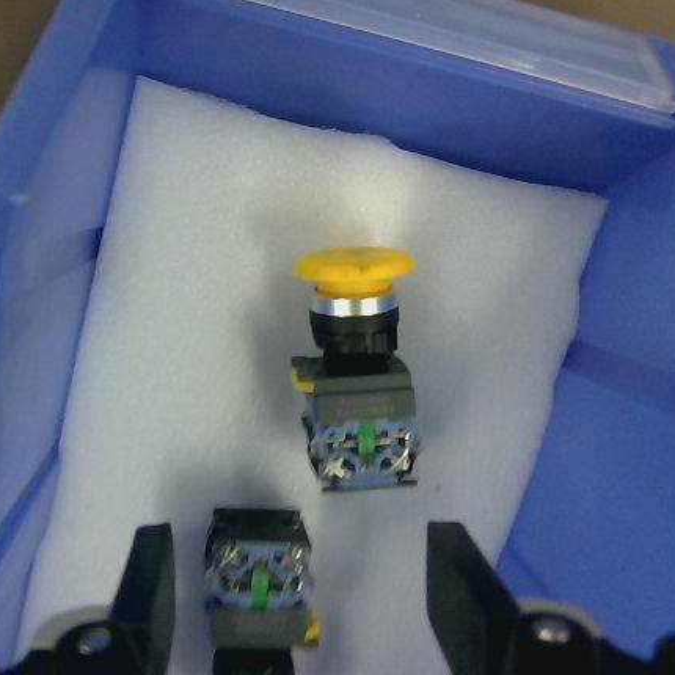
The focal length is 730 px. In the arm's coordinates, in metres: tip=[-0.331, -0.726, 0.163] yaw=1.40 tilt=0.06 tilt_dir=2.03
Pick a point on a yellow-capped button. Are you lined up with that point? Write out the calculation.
Yellow-capped button: pixel (352, 270)
Where the gripper would land: (263, 431)
Gap right in the image ≈ 0.027 m
Gap up in the image ≈ 0.060 m
Image right, in the arm's axes = (cos(yaw), sin(yaw)) = (cos(1.40), sin(1.40)) = (0.170, 0.985)
Image up, in the arm's axes = (-sin(yaw), cos(yaw)) = (-0.985, 0.170)
Move = gap right × image right + gap up × image up = 0.027 × (0.170, 0.985) + 0.060 × (-0.985, 0.170) = (-0.055, 0.037) m
Target = tip + move = (-0.331, -0.726) + (-0.055, 0.037) = (-0.386, -0.689) m
Length of the move = √((-0.055)² + 0.037²) = 0.066 m
Lined up (within 0.02 m)? 0.066 ≥ 0.02, so no
